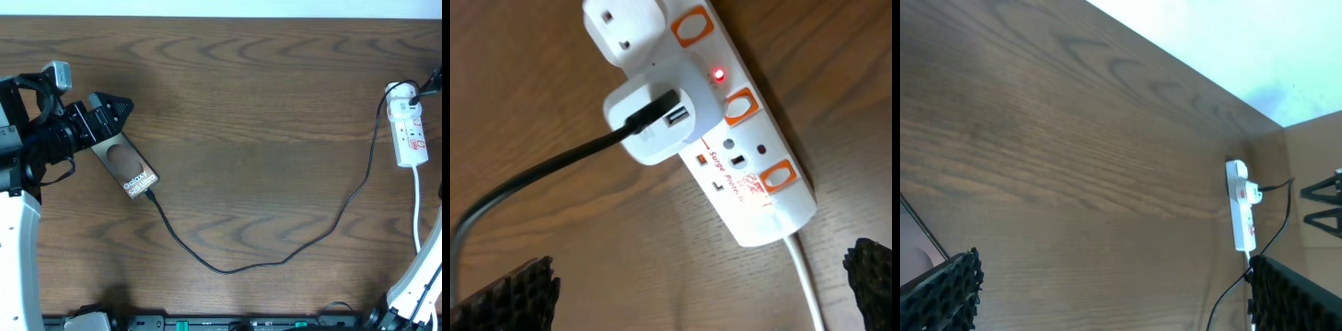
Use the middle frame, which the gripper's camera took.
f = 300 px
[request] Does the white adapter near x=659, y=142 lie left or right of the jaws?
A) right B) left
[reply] B
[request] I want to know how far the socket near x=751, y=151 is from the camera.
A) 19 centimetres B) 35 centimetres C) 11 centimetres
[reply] A
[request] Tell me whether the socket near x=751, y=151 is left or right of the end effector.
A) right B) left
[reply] A
